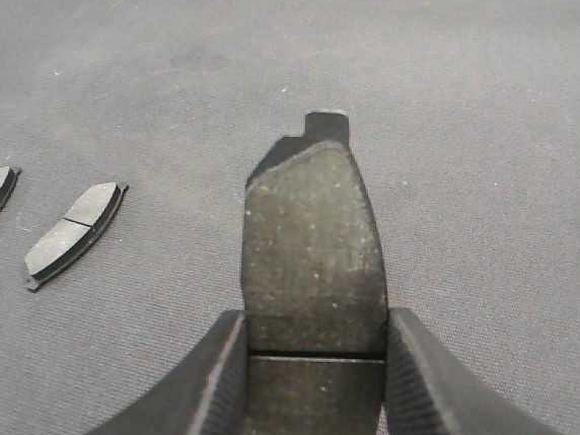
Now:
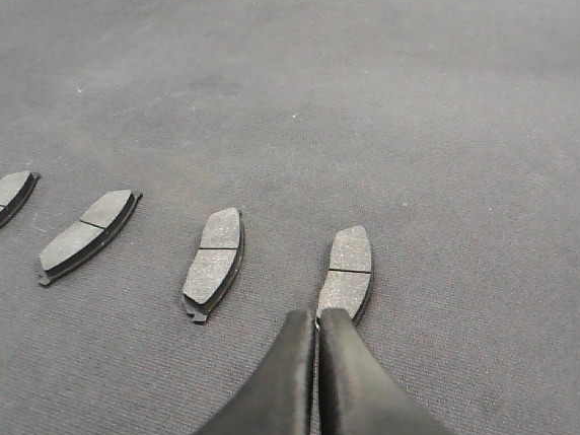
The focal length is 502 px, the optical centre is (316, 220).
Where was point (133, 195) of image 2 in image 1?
[118, 187]
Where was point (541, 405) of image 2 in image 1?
[555, 396]
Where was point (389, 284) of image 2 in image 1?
[392, 272]
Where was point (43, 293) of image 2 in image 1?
[31, 298]
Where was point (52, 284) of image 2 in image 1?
[40, 288]
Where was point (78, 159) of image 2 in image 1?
[60, 150]
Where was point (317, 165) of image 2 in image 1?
hidden
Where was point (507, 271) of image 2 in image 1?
[515, 251]
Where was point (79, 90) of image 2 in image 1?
[56, 73]
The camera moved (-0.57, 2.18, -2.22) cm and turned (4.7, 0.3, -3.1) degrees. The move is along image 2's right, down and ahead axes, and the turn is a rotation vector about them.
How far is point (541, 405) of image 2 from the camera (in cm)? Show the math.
Same point in image 1: (555, 396)
Lens distortion: small
Corrected for the turn = (555, 396) rotated by (-4.7, -0.3, 3.1) degrees = (549, 456)
Shift in y = 456 - 405 = 51 px
Pixels from centre = 456 - 220 = 236 px
Depth = (focal length * move down - pixels from centre * move ahead) / shift = (502 * 2.18 - 236 * (-2.22)) / 51 = (1094.36 - (-523.92)) / 51 = 1618.28 / 51 = 31.7 cm
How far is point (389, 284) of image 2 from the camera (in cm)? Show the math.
Same point in image 1: (392, 272)
Lens distortion: small
Corrected for the turn = (392, 272) rotated by (-4.7, -0.3, 3.1) degrees = (386, 318)
Shift in y = 318 - 284 = 34 px
Pixels from centre = 318 - 220 = 98 px
Depth = (focal length * move down - pixels from centre * move ahead) / shift = (502 * 2.18 - 98 * (-2.22)) / 34 = (1094.36 - (-217.56)) / 34 = 1311.92 / 34 = 38.6 cm
